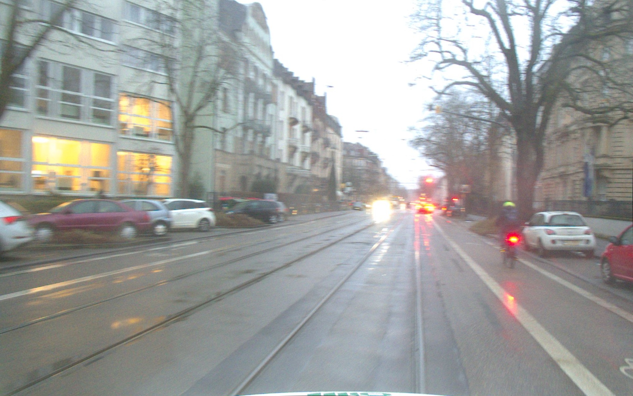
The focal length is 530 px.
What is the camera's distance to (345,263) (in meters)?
13.0

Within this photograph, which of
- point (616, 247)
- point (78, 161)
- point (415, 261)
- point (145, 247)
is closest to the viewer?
point (616, 247)

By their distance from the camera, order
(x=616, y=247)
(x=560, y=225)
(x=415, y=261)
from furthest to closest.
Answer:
(x=560, y=225) > (x=415, y=261) > (x=616, y=247)

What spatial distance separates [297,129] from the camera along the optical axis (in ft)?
251

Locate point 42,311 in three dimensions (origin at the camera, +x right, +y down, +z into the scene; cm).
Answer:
(-354, 141, 675)

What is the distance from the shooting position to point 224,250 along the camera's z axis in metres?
15.9

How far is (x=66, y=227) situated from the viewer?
56.0 feet

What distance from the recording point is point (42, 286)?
8.74 meters

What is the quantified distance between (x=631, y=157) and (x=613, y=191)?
294cm

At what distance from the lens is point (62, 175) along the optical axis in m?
32.2

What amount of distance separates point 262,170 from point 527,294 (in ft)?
145

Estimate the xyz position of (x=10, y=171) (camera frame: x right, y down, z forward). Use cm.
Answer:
(-1427, -100, 2440)

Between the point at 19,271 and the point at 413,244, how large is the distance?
46.0 ft

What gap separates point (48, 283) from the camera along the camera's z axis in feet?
29.7

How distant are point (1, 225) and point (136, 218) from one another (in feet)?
22.6

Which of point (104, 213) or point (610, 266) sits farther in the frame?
point (104, 213)

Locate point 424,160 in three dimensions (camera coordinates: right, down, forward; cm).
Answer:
(1499, -470, 7756)

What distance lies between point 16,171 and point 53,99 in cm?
477

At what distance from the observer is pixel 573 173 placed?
5174 centimetres

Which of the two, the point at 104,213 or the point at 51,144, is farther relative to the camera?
the point at 51,144

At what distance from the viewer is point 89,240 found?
15.5 m

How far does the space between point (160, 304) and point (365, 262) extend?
7022 millimetres

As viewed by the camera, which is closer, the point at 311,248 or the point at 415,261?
the point at 415,261
